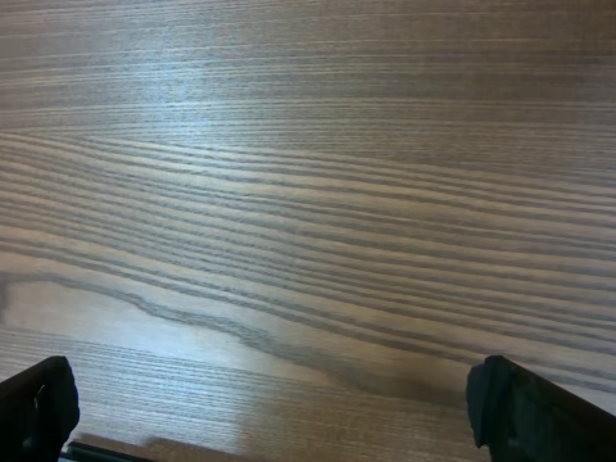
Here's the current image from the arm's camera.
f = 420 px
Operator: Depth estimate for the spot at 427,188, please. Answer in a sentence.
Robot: In this image, the depth of the spot at 427,188 is roughly 258 mm.
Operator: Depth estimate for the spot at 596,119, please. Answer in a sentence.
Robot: In this image, the depth of the spot at 596,119 is roughly 241 mm.
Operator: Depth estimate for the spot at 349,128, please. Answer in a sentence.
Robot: In this image, the depth of the spot at 349,128 is roughly 262 mm.
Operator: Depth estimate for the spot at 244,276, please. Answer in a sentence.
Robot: In this image, the depth of the spot at 244,276 is roughly 280 mm.
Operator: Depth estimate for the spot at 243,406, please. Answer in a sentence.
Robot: In this image, the depth of the spot at 243,406 is roughly 287 mm.
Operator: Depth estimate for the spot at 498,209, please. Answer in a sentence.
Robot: In this image, the depth of the spot at 498,209 is roughly 252 mm.
